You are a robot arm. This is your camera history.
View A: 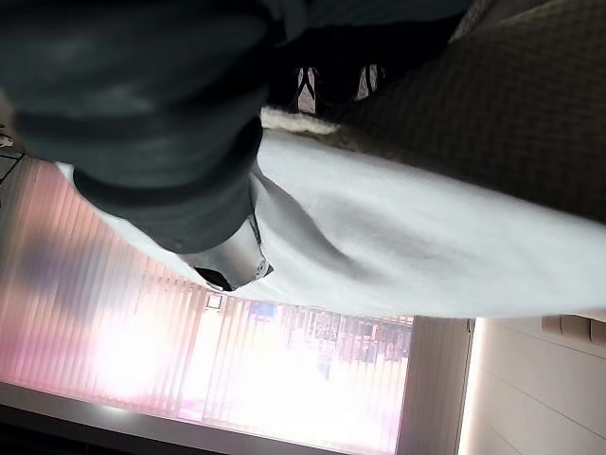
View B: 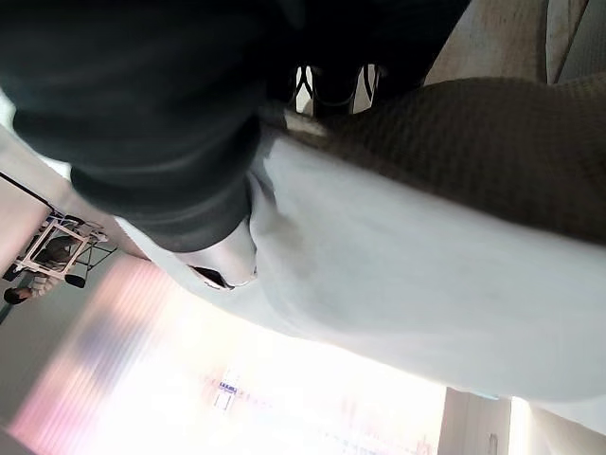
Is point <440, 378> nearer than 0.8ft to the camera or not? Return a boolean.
true
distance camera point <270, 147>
0.3ft
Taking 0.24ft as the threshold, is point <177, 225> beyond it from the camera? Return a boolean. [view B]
true
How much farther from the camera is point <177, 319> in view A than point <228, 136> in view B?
5.6ft
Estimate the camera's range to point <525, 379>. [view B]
0.4ft
